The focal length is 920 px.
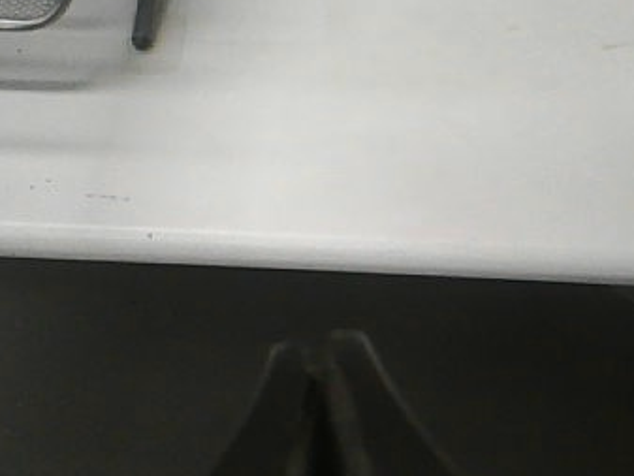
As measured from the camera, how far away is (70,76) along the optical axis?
1.542ft

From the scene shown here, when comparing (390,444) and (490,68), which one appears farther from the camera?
(490,68)

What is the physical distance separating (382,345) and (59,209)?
777 millimetres

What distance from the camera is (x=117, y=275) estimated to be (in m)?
1.151

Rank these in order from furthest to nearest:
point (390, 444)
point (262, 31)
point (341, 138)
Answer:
point (262, 31) > point (341, 138) > point (390, 444)

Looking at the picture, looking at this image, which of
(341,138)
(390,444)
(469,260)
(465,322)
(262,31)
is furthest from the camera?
(465,322)

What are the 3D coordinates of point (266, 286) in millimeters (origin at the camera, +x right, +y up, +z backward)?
(-57, -54, -1040)

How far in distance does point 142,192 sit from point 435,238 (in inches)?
5.45

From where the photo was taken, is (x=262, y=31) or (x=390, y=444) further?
(x=262, y=31)

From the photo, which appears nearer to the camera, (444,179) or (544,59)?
(444,179)

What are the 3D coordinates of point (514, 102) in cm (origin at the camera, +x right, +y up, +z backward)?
(9.7, 6.7, -45.2)

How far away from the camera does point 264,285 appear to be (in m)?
1.039

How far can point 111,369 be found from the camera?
1.186 m

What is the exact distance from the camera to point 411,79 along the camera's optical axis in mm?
461

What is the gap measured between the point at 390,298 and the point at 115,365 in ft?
1.217

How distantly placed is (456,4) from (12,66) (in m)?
0.235

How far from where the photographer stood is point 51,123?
0.456 m

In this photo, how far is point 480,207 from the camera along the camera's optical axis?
425 mm

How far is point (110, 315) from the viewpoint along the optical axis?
3.931 ft

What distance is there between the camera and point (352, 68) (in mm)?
466

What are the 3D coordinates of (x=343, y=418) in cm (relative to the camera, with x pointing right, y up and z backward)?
(0.3, -1.8, -9.3)

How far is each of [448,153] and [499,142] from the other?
25mm

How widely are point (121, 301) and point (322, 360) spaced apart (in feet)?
3.628
